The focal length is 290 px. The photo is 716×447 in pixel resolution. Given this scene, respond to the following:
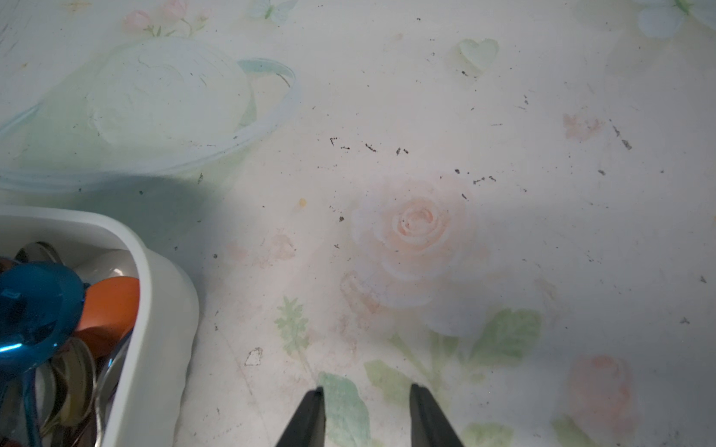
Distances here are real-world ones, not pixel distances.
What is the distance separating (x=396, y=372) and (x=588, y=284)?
0.143 metres

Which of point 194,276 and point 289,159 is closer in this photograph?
point 194,276

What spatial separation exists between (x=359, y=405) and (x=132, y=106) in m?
0.300

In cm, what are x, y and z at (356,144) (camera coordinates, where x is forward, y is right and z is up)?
(23.9, -0.1, 6.0)

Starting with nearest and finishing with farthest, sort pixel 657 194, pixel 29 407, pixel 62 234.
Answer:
pixel 29 407
pixel 62 234
pixel 657 194

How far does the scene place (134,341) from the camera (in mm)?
133

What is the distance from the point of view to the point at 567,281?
7.86 inches

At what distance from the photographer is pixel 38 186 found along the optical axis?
24.2 centimetres

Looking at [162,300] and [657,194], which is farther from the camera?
[657,194]

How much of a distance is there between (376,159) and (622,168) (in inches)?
7.42

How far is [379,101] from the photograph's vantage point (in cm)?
25.1

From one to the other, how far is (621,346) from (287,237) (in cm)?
23.5

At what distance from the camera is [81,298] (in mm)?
164

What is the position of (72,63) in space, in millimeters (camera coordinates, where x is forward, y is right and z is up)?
(283, -274, 144)

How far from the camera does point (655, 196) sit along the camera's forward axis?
21.6 centimetres

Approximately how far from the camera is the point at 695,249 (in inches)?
7.98

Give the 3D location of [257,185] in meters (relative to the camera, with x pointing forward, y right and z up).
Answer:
(0.231, -0.080, 0.028)

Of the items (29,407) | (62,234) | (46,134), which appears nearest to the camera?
(29,407)

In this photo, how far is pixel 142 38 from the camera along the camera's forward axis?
0.288 meters

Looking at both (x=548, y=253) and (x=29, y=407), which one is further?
(x=548, y=253)

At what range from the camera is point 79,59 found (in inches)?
11.20
